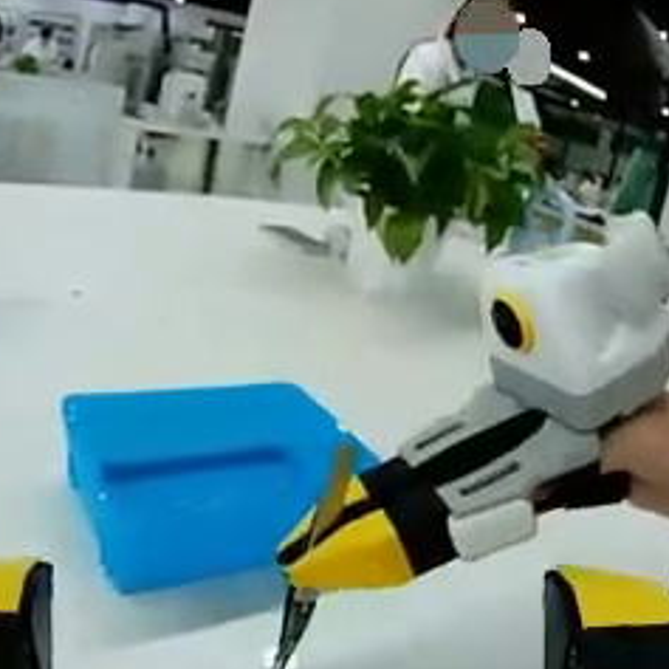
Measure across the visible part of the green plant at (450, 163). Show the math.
Physical size ~ 33.3 cm
Edges: (317, 185), (540, 150)
Size in pixels = sqrt((540 - 317)**2 + (185 - 150)**2) = 226 px
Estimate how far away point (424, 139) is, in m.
0.746
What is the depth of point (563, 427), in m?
0.222
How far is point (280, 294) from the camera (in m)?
0.764
